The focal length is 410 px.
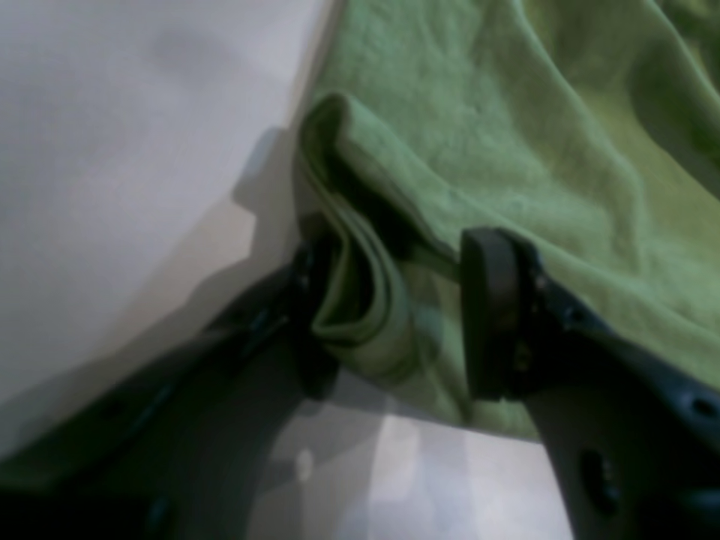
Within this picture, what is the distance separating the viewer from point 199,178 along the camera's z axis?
0.112m

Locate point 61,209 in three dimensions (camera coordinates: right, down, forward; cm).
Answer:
(-6.7, -1.4, 10.1)

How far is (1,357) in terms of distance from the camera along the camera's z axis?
9.6cm

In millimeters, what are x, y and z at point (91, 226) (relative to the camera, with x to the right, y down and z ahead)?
(-62, -10, 103)

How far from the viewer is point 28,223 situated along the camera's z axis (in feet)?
0.325

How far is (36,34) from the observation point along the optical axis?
103 millimetres

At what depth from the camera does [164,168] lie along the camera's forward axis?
0.109 m

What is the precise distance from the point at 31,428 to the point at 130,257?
41 mm

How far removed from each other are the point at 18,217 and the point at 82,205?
12mm

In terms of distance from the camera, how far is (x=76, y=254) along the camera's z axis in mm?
101

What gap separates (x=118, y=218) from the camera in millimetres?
105

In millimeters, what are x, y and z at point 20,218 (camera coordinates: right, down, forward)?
(-74, -11, 99)

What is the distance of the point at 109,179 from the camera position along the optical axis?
0.105 m

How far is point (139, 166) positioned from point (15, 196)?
0.082ft

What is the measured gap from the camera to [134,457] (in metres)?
0.057
